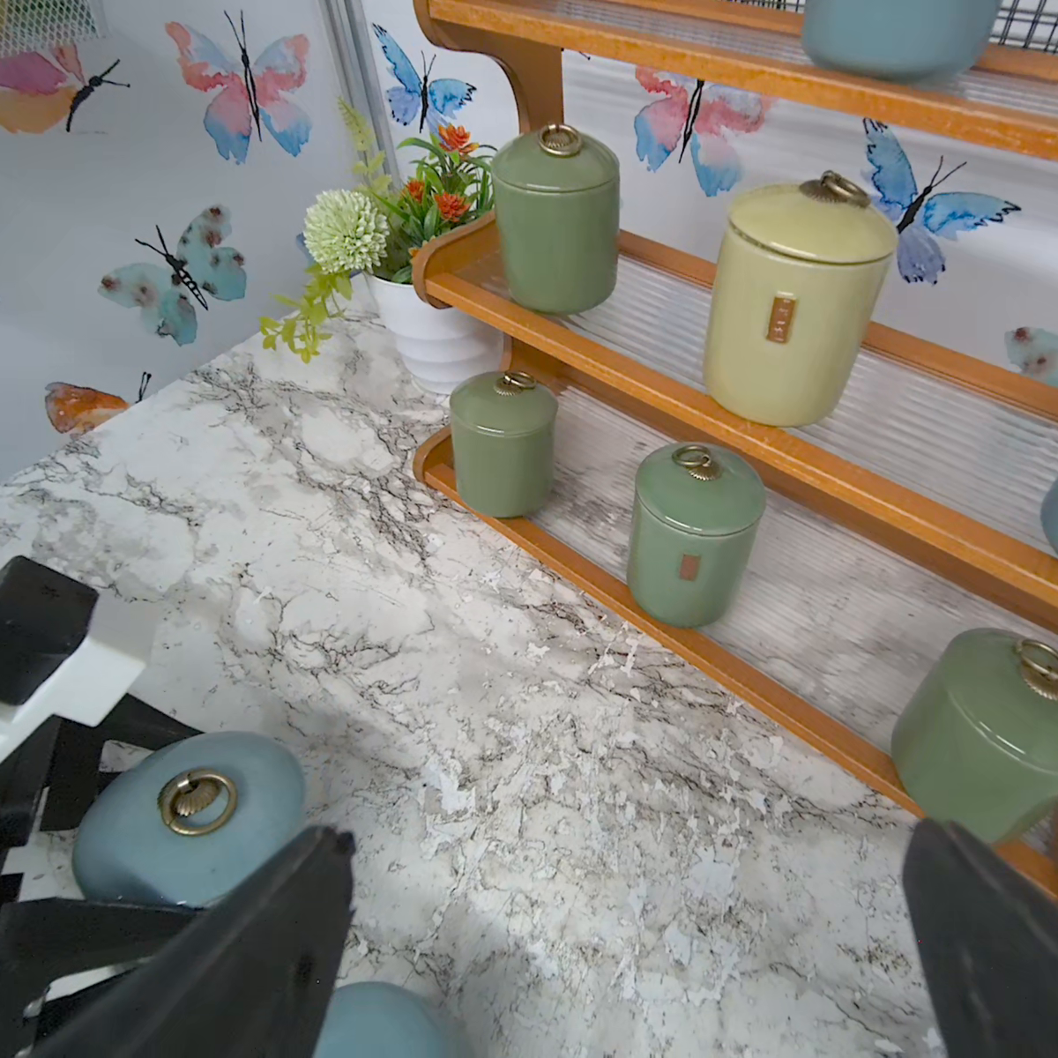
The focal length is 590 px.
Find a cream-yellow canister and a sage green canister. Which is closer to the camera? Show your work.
Cream-yellow canister: pixel (807, 244), depth ≈ 25.4 cm
Sage green canister: pixel (554, 167), depth ≈ 32.3 cm
Depths: 25.4 < 32.3
Closer to the camera: cream-yellow canister
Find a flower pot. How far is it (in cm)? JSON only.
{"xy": [448, 346], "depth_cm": 50.8}
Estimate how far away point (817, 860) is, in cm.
32.5
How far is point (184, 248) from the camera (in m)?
0.624
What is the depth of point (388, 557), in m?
0.452
